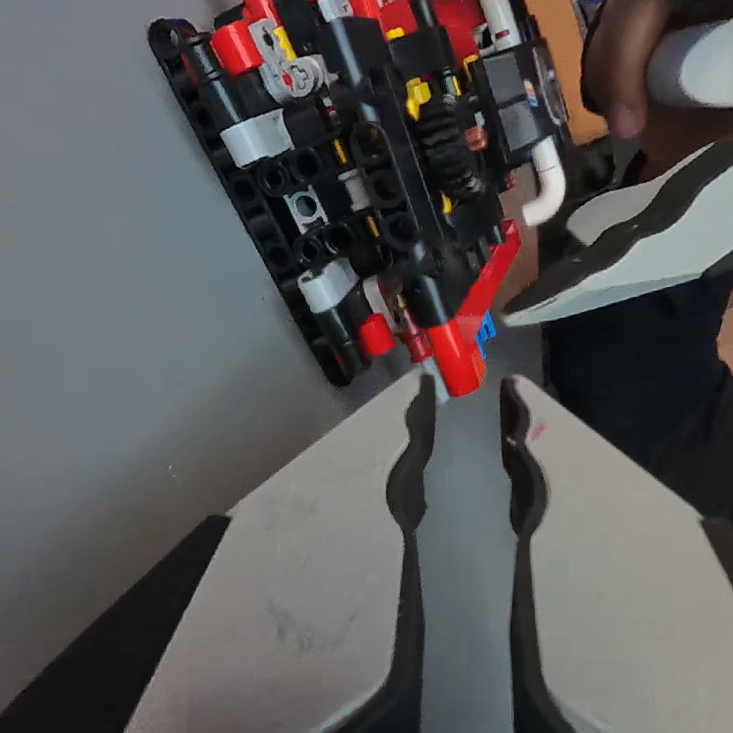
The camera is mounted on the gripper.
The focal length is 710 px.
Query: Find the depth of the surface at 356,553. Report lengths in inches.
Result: Approx. 3.5 inches.
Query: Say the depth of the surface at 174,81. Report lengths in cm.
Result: Approx. 16.5 centimeters.
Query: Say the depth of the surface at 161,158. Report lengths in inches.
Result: Approx. 6.2 inches.
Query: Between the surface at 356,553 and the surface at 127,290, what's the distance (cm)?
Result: Approx. 7.2 centimeters.
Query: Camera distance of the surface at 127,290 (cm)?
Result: Approx. 13.6 centimeters.
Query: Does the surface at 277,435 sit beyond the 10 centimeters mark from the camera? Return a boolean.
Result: True
